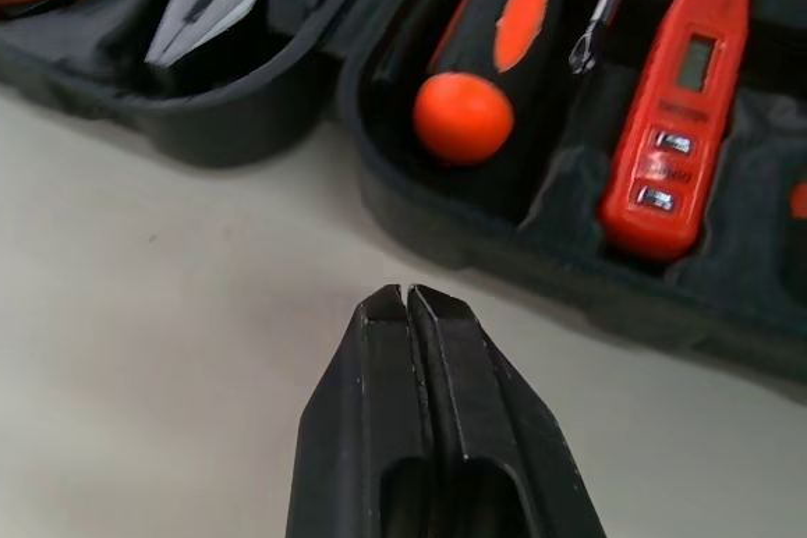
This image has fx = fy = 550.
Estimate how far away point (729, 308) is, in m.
0.087
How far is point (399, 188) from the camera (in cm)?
9.7
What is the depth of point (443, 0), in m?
0.127
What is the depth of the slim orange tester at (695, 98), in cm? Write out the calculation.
True size ≈ 1.8 cm
Endpoints: (637, 84), (729, 107)
Apparent size = √((729 - 637)² + (107 - 84)²) = 95 px
Depth = focal length · true size / apparent size = 550 · 1.8 / 95 = 10.4 cm
